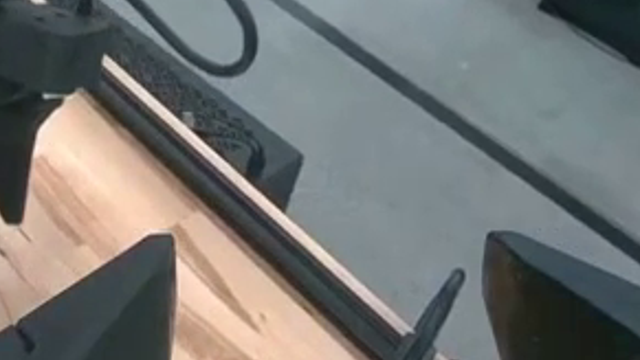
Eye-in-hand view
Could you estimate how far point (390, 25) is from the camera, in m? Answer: 2.359 meters from the camera.
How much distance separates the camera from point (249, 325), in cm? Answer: Looks like 49.3 centimeters.
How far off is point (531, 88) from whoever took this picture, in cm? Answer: Close to 230.9 centimeters.
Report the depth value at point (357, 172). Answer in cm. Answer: Point (357, 172) sits about 184.9 centimeters away.
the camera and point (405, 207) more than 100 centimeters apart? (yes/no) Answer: yes
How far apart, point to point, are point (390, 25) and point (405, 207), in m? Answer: I get 0.801 meters.
